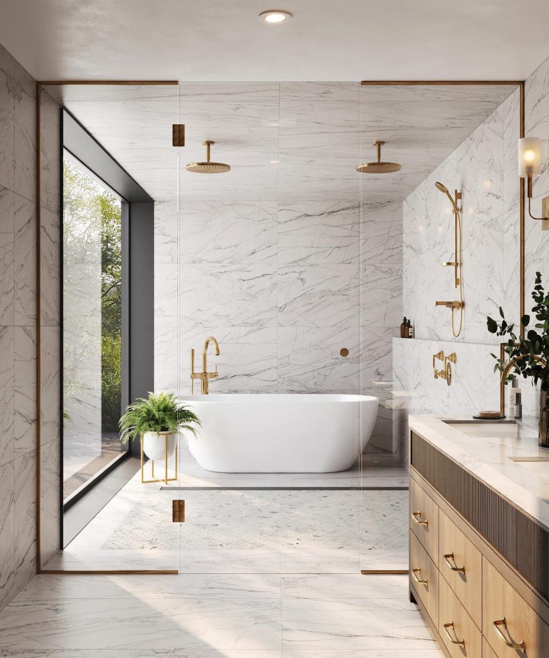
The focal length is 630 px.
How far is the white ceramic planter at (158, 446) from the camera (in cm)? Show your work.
Edge pixels: (142, 446), (176, 446)
Actual span ≈ 18.8 cm
Span in the image = 176 − 142 = 34 px
Depth = focal length × actual span ÷ span in the image = 630 × 18.8 ÷ 34 = 348.4 cm
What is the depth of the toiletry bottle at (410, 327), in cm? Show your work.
Edge pixels: (409, 319), (411, 338)
Actual span ≈ 10.4 cm
Span in the image = √((411 − 409)² + (338 − 319)²) = 19 px
Depth = focal length × actual span ÷ span in the image = 630 × 10.4 ÷ 19 = 344.8 cm
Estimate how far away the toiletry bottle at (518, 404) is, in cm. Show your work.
Edge pixels: (518, 388), (518, 419)
Actual span ≈ 14.3 cm
Span in the image = 419 − 388 = 31 px
Depth = focal length × actual span ÷ span in the image = 630 × 14.3 ÷ 31 = 290.6 cm
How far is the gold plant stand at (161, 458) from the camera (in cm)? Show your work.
Edge pixels: (163, 432), (163, 484)
Actual span ≈ 29.4 cm
Span in the image = 484 − 432 = 52 px
Depth = focal length × actual span ÷ span in the image = 630 × 29.4 ÷ 52 = 356.2 cm
